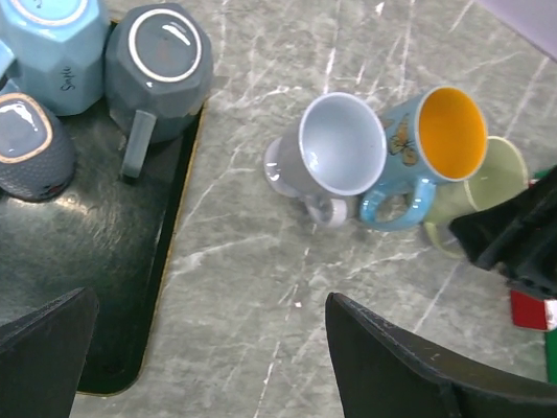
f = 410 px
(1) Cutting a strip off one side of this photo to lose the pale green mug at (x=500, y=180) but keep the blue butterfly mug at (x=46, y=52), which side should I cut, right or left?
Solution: right
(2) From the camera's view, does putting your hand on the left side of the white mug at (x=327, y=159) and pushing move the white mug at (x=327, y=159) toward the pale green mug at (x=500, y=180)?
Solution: yes
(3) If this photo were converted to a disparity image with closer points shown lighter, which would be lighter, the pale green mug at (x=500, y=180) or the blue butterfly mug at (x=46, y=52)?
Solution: the blue butterfly mug
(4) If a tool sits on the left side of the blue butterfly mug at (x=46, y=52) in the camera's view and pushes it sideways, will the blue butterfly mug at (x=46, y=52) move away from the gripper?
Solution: no
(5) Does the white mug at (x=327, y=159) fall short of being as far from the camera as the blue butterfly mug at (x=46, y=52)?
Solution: no
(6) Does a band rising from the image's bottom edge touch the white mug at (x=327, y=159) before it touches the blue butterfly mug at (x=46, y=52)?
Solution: yes
